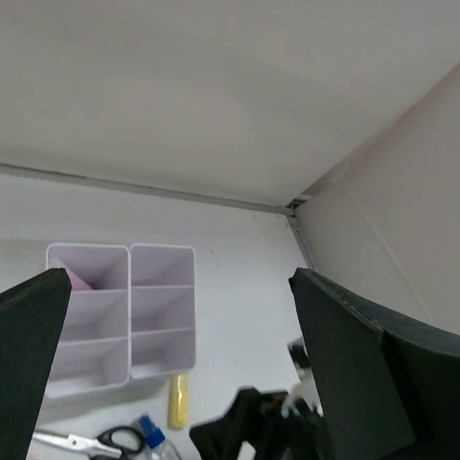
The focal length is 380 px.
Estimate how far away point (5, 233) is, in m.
0.524
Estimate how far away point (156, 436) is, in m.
0.462
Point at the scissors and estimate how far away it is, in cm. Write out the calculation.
Position in the image: (103, 443)
Endpoints: (47, 444), (145, 441)
Span in the image = √((145 − 47)² + (444 − 441)²) = 98 px
True span ≈ 11.7 cm
Depth = focal length × true span / span in the image = 380 × 11.7 / 98 = 45.4 cm
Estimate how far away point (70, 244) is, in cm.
41.3
